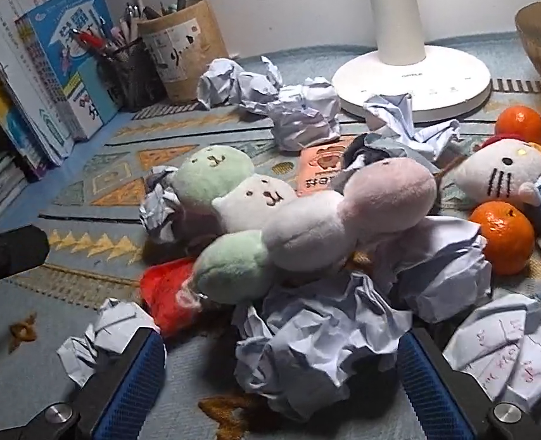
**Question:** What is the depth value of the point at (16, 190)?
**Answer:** Looking through the camera, the point at (16, 190) is about 45.8 cm away.

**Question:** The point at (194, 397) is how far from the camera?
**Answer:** The distance from the camera to the point at (194, 397) is 18.3 cm.

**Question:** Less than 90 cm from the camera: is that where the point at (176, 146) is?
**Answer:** yes

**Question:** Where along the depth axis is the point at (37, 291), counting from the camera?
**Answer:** The camera is separated from the point at (37, 291) by 28.8 cm.

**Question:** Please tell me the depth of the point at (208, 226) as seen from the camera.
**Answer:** The camera's distance to the point at (208, 226) comes out to 25.1 cm.

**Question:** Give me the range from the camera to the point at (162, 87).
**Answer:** The estimated depth of the point at (162, 87) from the camera is 51.5 cm.

